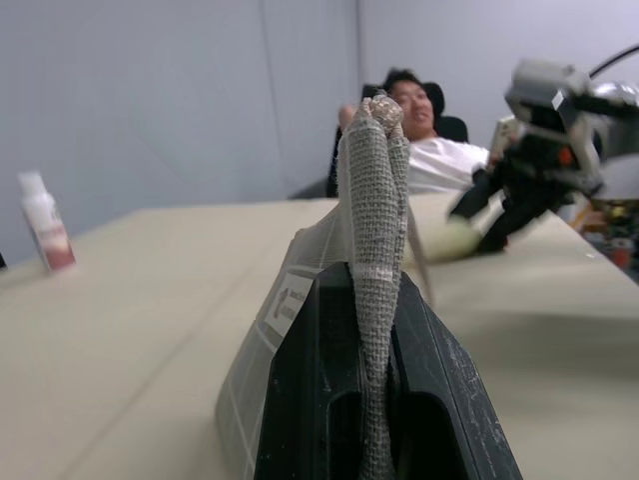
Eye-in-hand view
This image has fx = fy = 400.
What is the distance between the camera and pixel <524, 154> (centimetres)? Reply in plain English.
Close to 30.0cm.
What is the distance between the camera and pixel <63, 240> (centimetres)? Reply in plain English.
Close to 53.7cm.
What is the distance between the camera and pixel <280, 277> (centimetres)? Reply in plain English.
Close to 18.5cm.
